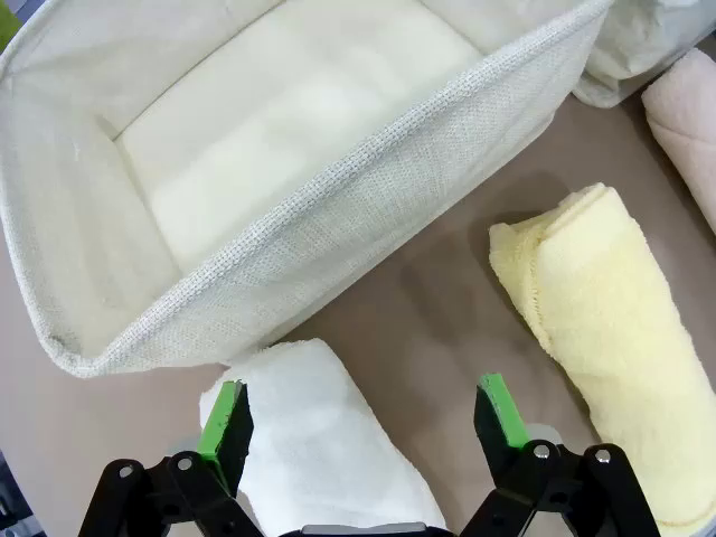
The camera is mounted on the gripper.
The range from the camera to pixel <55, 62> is 7 inches.
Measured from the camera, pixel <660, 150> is 9 inches away.
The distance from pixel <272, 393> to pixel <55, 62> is 10 inches.
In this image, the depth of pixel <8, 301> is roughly 11 inches.
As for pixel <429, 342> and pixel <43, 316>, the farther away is pixel <429, 342>.
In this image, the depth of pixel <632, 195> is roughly 9 inches.
